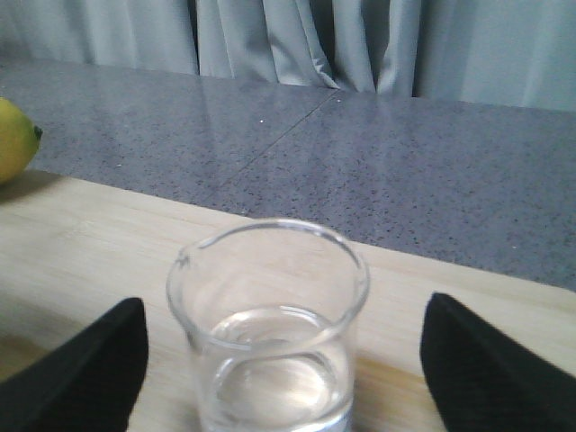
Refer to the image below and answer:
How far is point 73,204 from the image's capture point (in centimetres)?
26.1

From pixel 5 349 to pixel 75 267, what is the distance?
0.162 ft

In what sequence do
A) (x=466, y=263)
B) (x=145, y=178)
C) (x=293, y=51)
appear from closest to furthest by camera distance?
(x=466, y=263) < (x=145, y=178) < (x=293, y=51)

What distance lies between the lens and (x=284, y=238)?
12.5 centimetres

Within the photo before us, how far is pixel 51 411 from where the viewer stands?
0.233ft

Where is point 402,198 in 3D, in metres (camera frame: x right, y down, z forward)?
(0.075, -0.005, 0.297)

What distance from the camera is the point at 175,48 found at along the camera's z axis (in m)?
0.602

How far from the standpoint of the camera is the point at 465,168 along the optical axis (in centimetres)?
33.5

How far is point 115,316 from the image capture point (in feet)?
0.329

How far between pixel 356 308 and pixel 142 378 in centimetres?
8.7

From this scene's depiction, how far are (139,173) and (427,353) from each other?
0.280 meters

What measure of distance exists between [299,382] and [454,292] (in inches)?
3.13

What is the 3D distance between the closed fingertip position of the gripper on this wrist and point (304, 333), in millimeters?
46

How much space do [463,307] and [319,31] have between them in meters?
0.463

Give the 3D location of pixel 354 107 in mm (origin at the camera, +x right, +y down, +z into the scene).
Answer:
(67, -105, 471)

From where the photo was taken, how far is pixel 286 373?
5.94 inches

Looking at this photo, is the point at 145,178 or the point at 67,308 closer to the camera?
the point at 67,308

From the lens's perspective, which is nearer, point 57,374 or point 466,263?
point 57,374

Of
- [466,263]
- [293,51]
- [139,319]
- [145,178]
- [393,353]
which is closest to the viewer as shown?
[139,319]

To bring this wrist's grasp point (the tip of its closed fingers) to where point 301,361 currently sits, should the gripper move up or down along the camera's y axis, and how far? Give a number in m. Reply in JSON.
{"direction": "down", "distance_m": 0.022}

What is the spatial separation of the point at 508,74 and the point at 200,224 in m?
0.386

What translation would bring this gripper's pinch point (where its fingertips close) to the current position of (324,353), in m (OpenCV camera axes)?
(0.011, 0.020, 0.038)

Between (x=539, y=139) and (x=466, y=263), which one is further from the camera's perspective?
(x=539, y=139)

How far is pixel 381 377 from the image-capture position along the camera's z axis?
5.92 inches

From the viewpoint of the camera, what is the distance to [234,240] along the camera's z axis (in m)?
0.125

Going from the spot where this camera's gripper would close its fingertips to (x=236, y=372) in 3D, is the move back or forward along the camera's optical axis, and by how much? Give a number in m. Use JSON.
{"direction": "forward", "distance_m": 0.033}

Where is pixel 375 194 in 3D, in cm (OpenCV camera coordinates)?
(5.8, -0.8, 30.2)
